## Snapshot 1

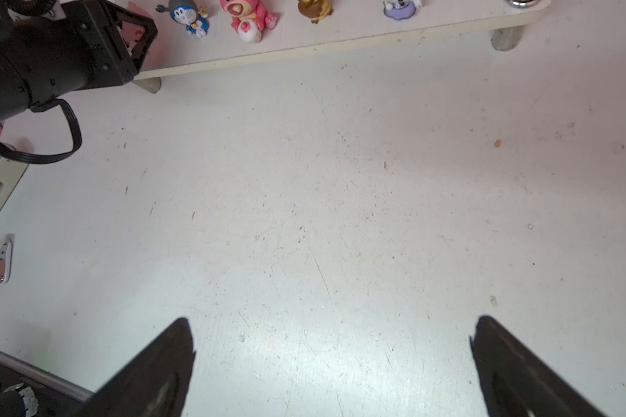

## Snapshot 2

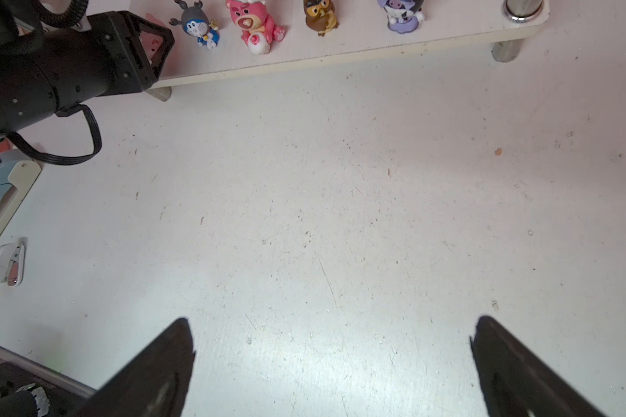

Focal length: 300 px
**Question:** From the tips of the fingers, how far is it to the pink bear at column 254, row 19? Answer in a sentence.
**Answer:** From the end effector fingertips to the pink bear at column 254, row 19 it is 293 millimeters.

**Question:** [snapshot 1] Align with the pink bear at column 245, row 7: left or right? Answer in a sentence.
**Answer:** To reach the pink bear at column 245, row 7, the hand has to go left.

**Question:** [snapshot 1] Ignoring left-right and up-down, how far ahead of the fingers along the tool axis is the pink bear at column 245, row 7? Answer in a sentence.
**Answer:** Measured along the approach axis, the fingertips are short of the pink bear at column 245, row 7 by 264 millimeters.

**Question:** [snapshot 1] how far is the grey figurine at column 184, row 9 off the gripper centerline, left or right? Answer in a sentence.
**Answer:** The off-center distance of the grey figurine at column 184, row 9 from the gripper centerline is 160 millimeters to the left.

